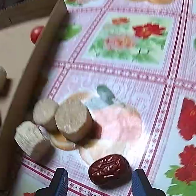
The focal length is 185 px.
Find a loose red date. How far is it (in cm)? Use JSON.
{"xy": [109, 170], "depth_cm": 13.5}
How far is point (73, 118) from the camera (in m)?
0.158
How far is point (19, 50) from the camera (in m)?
0.256
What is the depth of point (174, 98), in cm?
16.1
